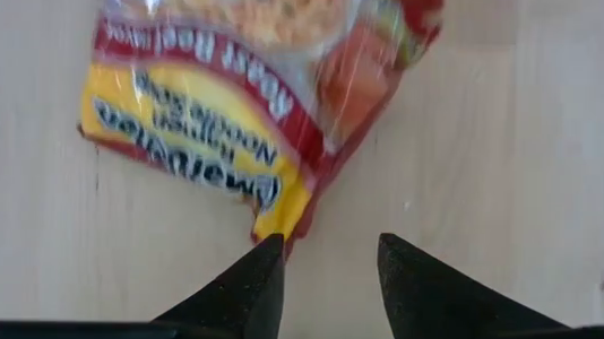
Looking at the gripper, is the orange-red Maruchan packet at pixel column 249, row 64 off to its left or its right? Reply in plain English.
From the hand's current position, the orange-red Maruchan packet at pixel column 249, row 64 is to the left.
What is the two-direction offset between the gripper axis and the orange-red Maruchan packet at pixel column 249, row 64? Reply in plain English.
The alignment correction needed for the orange-red Maruchan packet at pixel column 249, row 64 in the gripper's frame is 0.028 m to the left and 0.050 m up.
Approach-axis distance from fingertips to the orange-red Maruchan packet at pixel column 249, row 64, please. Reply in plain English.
For the fingertips to be even with the orange-red Maruchan packet at pixel column 249, row 64, the arm must advance 0.047 m.
